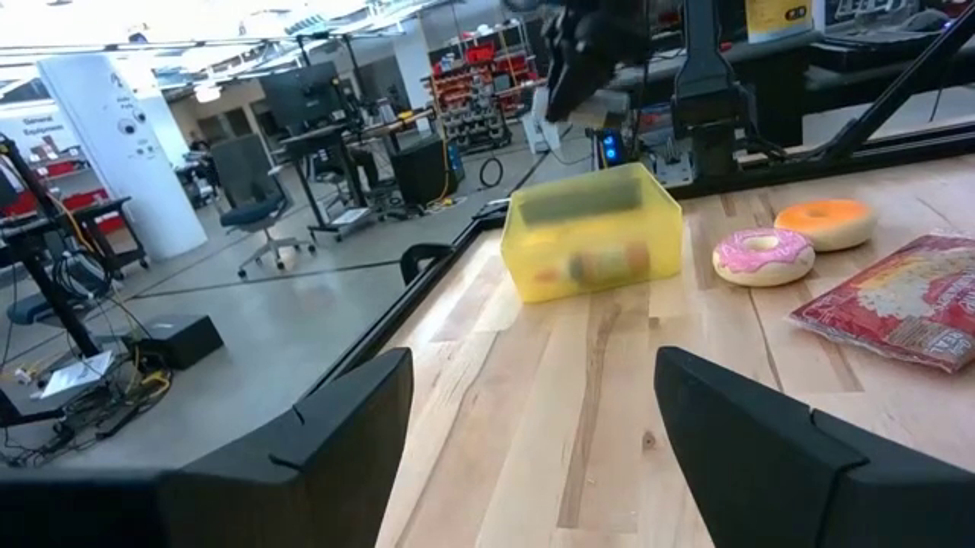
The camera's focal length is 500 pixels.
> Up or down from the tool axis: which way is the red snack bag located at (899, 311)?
You'd move down.
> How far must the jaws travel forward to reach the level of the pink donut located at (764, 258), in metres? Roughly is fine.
Roughly 0.32 metres.
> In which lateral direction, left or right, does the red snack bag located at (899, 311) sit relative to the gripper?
Going by the photo, right.
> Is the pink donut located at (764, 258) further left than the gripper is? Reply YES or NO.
NO.
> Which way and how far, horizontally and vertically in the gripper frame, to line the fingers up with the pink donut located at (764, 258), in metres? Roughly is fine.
You'd move 0.23 metres right and 0.08 metres down.
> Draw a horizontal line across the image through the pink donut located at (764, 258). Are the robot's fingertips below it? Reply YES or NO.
YES.
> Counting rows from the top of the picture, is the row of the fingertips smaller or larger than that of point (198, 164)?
The row number is larger for the fingertips.
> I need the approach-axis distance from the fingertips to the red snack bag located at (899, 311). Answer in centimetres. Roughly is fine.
Close to 21 centimetres.
